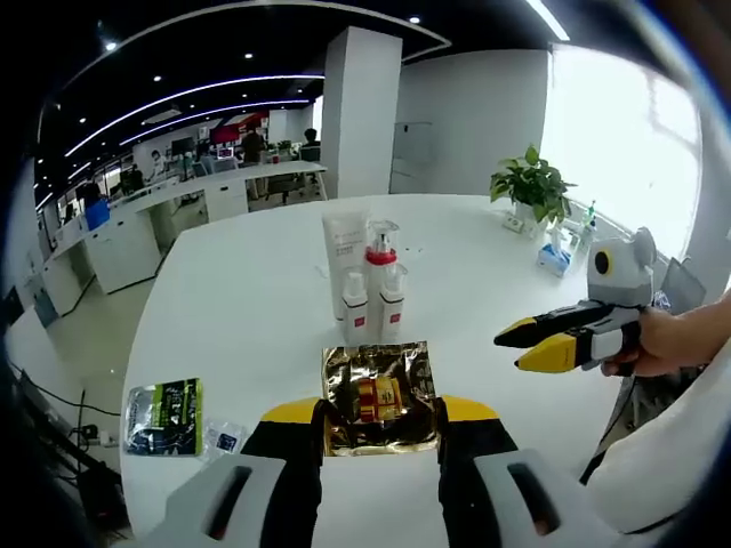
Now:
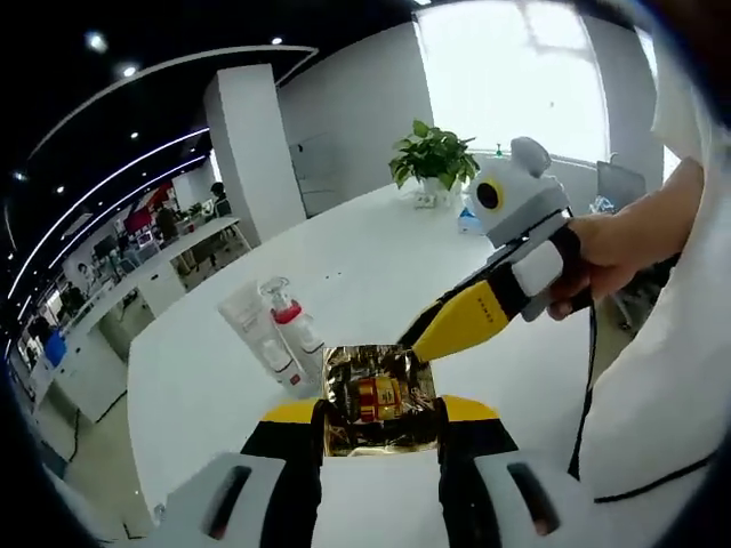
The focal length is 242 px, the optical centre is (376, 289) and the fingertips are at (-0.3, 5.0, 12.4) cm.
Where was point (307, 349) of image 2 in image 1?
[387, 298]
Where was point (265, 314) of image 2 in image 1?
[362, 247]
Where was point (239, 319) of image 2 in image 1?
[337, 239]
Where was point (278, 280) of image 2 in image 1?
[388, 223]
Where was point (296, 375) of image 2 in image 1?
[362, 318]
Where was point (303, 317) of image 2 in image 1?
[396, 266]
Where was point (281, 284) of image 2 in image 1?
[389, 228]
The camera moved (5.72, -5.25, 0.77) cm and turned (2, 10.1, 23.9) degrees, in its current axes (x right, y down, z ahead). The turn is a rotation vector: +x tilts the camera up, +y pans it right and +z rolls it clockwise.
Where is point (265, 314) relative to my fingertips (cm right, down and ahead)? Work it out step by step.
In image 1: (362, 247)
Lens distortion: too large to triangulate
Depth ≈ 29.1 cm
Right of the camera ≈ -14.5 cm
Down from the camera ≈ 3.2 cm
From the fingertips = (right, down, depth) − fingertips = (-14.5, 3.2, 29.1) − (-0.3, 5.0, 12.4) = (-14.2, -1.8, 16.7) cm
Would the fingertips close on that exact spot? no
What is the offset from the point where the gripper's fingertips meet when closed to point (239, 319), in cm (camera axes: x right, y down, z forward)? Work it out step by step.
In image 1: (337, 239)
Lens distortion: too large to triangulate
Depth ≈ 26.1 cm
Right of the camera ≈ -16.8 cm
Down from the camera ≈ 3.6 cm
From the fingertips = (right, down, depth) − fingertips = (-16.8, 3.6, 26.1) − (-0.3, 5.0, 12.4) = (-16.5, -1.4, 13.7) cm
Would the fingertips close on that exact spot? no
